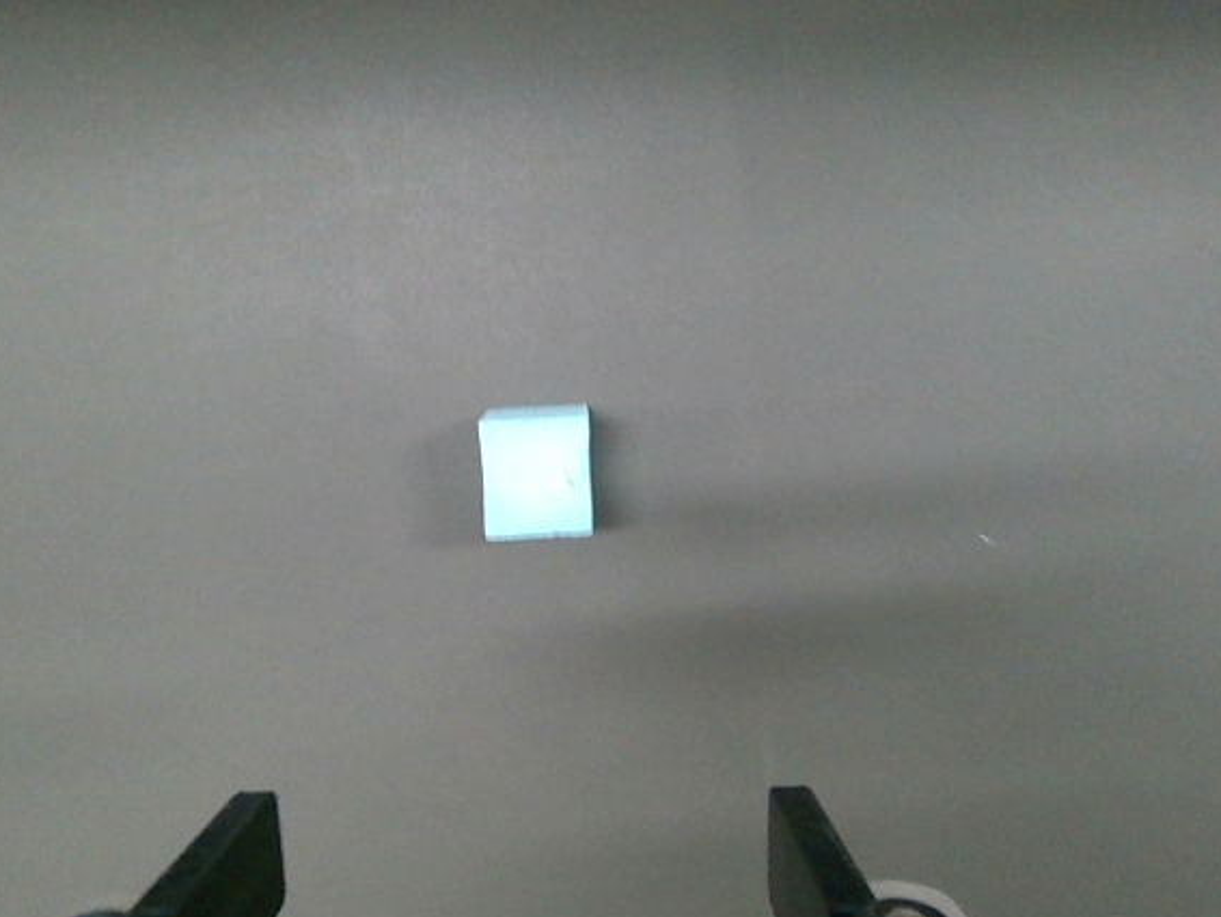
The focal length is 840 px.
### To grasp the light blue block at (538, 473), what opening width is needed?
0.056 m

